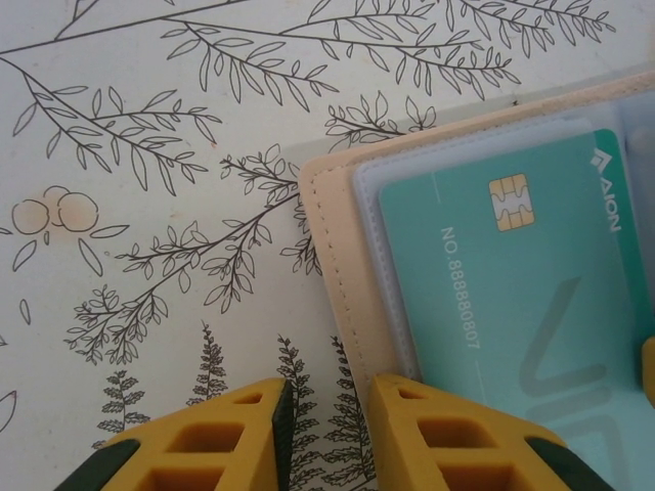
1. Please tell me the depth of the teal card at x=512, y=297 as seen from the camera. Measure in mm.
91
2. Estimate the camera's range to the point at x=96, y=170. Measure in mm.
92
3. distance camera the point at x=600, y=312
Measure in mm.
92
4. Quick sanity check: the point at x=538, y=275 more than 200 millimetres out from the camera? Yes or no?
No.
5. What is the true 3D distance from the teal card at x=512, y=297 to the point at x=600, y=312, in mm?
22
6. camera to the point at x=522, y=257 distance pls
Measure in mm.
90
